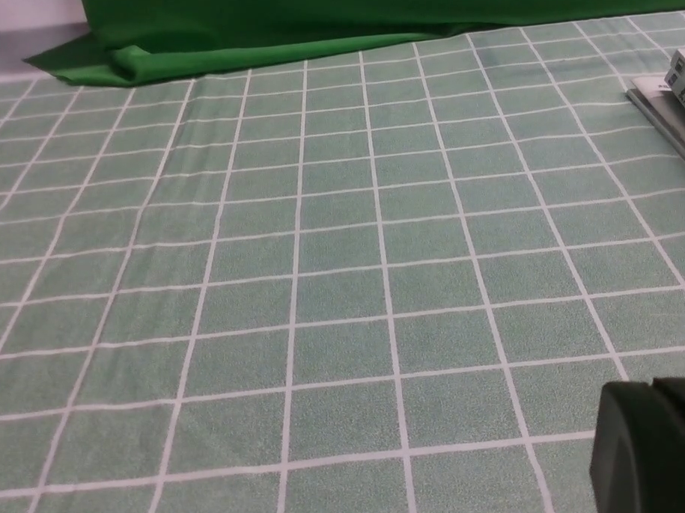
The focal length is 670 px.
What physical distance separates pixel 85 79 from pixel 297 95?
215mm

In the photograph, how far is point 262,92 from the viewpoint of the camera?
600 millimetres

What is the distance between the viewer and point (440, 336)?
0.336 m

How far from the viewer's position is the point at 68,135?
576 millimetres

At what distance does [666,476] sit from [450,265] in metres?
0.296

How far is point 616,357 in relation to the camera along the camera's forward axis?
1.018ft

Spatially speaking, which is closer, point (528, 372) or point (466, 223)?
point (528, 372)

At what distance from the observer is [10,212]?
487 mm

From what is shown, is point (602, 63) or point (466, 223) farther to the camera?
point (602, 63)

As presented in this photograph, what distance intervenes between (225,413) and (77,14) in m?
0.687

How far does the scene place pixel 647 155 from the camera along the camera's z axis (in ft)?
1.452

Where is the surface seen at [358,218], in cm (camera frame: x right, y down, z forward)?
(1.0, -2.4, 42.8)

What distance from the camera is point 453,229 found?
0.407 meters

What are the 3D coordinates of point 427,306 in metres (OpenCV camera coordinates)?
(0.045, 0.027, 0.355)

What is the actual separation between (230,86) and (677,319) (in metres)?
0.438

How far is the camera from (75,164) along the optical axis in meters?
0.532

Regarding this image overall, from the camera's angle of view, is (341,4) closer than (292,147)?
No

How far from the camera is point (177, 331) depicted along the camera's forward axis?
364 mm

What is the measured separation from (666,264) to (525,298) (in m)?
0.082

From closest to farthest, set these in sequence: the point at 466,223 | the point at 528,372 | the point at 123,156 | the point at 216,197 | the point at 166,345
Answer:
the point at 528,372 → the point at 166,345 → the point at 466,223 → the point at 216,197 → the point at 123,156

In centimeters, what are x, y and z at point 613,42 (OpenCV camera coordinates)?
(24.3, -19.2, 59.5)

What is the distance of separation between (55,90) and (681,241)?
562mm

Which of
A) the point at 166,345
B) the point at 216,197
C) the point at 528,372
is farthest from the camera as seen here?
the point at 216,197
